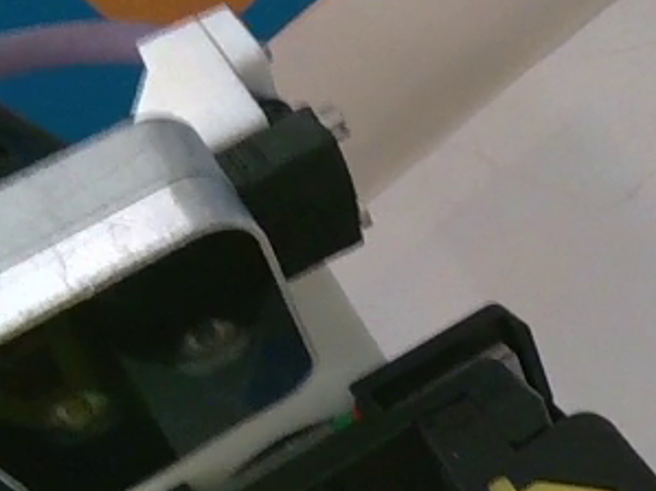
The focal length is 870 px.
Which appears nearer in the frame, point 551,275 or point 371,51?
point 551,275

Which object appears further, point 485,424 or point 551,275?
point 551,275

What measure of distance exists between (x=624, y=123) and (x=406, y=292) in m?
0.19

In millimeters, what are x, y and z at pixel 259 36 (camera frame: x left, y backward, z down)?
(51, -682, -162)

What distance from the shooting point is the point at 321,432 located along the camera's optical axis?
150mm

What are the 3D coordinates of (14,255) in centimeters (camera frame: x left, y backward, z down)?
(3.4, -10.0, 0.1)

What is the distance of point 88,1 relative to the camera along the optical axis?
63.6 centimetres

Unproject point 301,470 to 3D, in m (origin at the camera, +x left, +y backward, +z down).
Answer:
(0.004, -0.141, 0.037)

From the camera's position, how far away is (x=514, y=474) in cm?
12.7

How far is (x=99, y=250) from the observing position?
0.10 meters

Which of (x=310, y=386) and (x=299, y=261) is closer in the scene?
(x=299, y=261)

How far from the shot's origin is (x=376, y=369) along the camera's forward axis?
0.520 feet

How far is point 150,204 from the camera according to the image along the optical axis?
101 millimetres

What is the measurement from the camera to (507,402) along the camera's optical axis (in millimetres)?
139

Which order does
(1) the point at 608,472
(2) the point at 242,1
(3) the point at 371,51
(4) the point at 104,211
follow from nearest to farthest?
(4) the point at 104,211 < (1) the point at 608,472 < (2) the point at 242,1 < (3) the point at 371,51

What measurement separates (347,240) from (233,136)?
23mm

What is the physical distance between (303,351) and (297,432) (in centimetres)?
3.8

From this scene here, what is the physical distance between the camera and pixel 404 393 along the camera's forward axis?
0.15 m

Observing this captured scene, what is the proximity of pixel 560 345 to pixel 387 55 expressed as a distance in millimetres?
323

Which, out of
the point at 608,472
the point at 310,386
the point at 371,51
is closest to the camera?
the point at 608,472

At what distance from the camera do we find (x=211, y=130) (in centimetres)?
12.3

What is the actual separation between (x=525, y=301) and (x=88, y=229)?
1.507ft

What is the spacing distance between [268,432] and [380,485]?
0.077 feet
